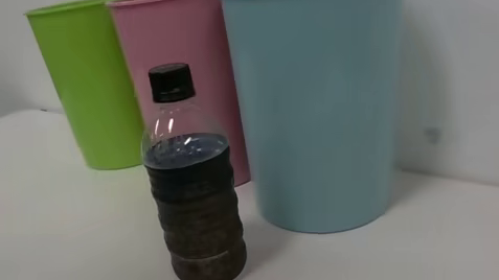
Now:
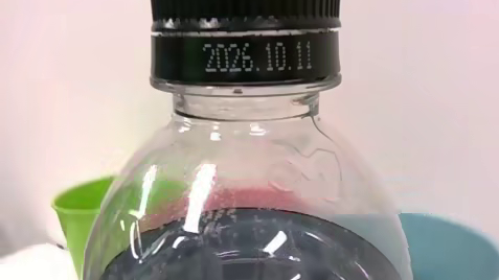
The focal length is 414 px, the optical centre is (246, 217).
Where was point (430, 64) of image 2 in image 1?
out of view
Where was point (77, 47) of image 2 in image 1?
out of view
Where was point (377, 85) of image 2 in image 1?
out of view
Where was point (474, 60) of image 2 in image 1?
out of view
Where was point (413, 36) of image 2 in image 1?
out of view
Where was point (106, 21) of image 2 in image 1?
out of view
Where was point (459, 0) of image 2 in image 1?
out of view
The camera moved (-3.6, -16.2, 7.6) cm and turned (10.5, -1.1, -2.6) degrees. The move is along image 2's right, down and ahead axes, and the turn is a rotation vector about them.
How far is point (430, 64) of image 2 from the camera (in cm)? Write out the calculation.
Same point in image 1: out of view, so can't triangulate
Depth by eye ≈ 33.3 cm
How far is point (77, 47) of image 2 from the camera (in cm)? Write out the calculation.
Same point in image 1: out of view, so can't triangulate
Depth by eye ≈ 62.3 cm
